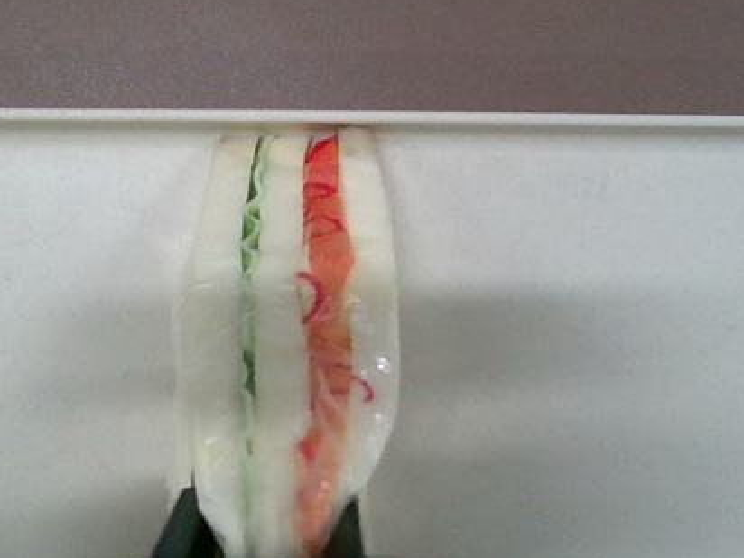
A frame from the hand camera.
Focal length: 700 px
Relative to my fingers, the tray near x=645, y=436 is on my right.
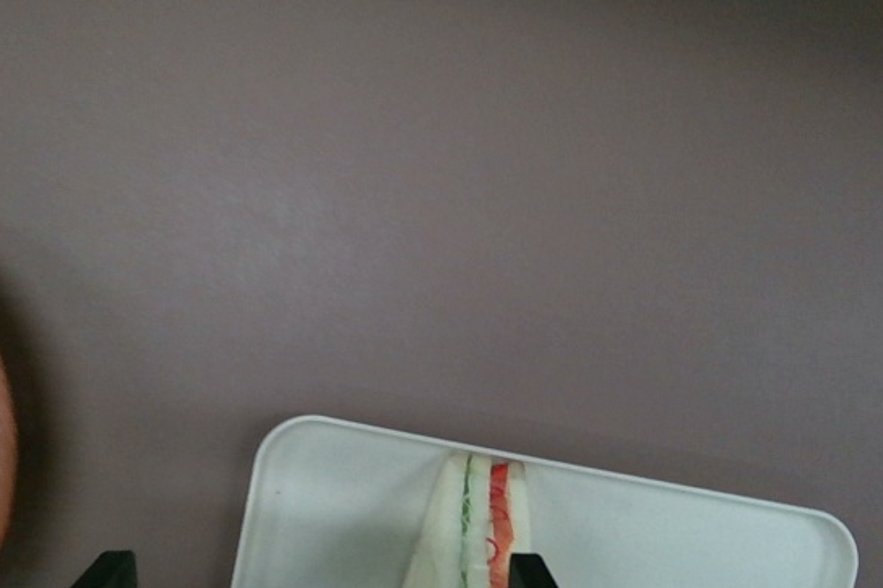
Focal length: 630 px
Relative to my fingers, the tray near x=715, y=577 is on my right.
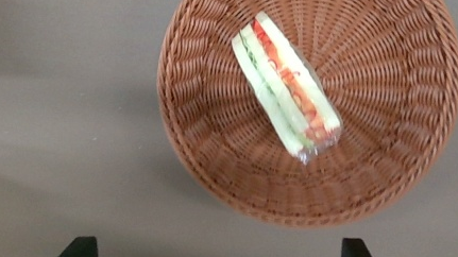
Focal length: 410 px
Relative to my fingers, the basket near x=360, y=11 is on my right.
